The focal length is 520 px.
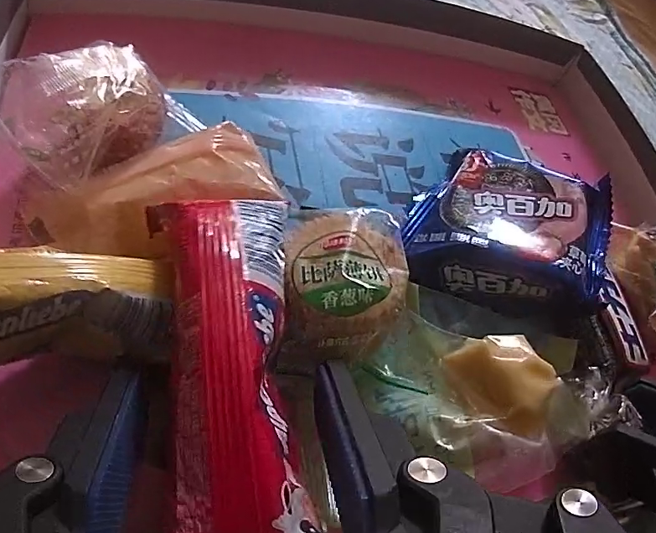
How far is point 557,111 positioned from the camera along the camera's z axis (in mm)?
262

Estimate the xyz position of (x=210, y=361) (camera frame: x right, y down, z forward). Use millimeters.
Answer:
(-22, 18, 95)

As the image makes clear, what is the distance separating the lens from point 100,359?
109mm

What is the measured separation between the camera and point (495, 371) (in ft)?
0.42

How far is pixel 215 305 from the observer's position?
0.10m

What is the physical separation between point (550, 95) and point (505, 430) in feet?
0.71

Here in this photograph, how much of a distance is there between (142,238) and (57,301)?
30 millimetres

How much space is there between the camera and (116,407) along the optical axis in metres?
0.09

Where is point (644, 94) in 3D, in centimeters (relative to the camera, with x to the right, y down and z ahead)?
(26.2, -13.0, 34.5)

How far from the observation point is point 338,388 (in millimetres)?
105

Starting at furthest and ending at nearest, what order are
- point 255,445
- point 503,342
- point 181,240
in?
point 503,342, point 181,240, point 255,445

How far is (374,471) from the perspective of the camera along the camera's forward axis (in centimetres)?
8.4

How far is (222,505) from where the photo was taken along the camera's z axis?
8.4 cm

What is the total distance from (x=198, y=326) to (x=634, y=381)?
0.493 ft

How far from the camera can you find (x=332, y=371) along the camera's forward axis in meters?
0.11

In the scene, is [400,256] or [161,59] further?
[161,59]

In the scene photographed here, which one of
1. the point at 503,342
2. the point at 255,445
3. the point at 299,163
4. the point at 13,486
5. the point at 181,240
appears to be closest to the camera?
the point at 13,486

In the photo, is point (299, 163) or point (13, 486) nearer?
point (13, 486)

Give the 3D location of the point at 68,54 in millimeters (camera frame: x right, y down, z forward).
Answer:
(-77, -65, 133)

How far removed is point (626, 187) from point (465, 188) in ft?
0.45

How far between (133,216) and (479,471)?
0.346 feet

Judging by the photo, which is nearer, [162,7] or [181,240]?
[181,240]
